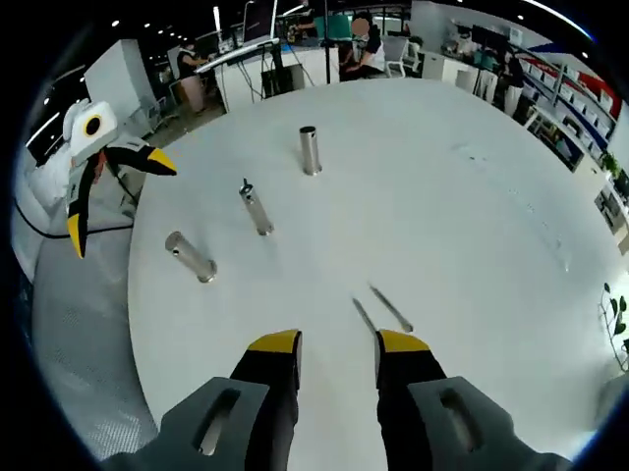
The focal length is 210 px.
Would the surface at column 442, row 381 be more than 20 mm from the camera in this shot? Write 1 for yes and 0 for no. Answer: 1
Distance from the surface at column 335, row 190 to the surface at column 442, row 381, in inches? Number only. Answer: 8.8
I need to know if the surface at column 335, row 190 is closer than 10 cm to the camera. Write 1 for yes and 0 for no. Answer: 0
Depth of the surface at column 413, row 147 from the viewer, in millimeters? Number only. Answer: 294
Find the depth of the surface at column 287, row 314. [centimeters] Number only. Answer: 17.0
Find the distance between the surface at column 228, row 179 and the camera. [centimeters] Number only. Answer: 27.6
